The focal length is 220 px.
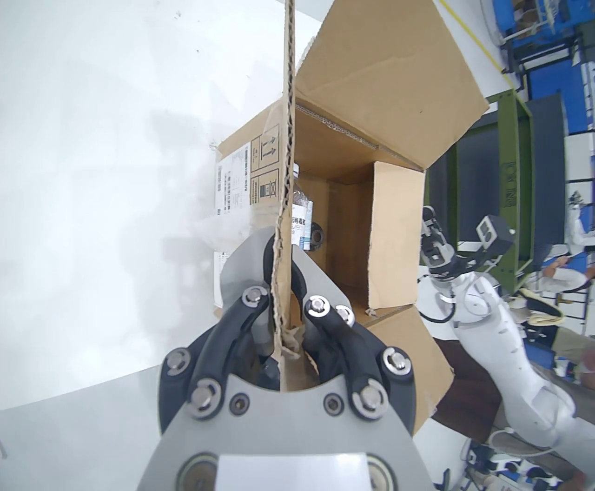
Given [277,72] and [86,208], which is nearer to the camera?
[86,208]

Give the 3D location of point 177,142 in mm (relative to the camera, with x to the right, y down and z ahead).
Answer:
(-159, -150, 309)

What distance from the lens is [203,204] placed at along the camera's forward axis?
334 mm

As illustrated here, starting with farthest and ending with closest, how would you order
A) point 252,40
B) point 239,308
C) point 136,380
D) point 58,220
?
1. point 252,40
2. point 136,380
3. point 58,220
4. point 239,308

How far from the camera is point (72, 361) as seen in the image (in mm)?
256

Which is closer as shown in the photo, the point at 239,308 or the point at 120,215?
the point at 239,308

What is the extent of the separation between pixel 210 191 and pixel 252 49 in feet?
0.833

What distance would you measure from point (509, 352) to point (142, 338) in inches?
25.83

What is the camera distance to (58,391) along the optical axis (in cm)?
24.8

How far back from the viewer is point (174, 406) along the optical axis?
6.1 centimetres

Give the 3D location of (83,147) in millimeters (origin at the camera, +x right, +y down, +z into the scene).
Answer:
(-248, -121, 252)

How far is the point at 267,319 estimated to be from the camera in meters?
0.090

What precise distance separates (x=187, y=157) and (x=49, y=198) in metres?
0.169

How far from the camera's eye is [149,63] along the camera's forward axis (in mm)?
281

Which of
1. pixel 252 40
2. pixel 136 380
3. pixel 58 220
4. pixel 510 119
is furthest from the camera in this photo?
pixel 510 119

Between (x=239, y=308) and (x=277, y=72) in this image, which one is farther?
(x=277, y=72)

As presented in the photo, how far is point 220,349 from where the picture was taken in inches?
2.86

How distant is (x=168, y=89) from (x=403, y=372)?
40.2cm

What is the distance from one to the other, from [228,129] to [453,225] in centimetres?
129.1

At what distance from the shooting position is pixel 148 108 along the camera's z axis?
0.939ft

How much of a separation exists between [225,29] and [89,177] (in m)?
0.305

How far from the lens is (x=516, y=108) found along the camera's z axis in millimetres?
704

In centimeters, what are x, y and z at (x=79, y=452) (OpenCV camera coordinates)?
(-28.1, 27.3, 25.8)
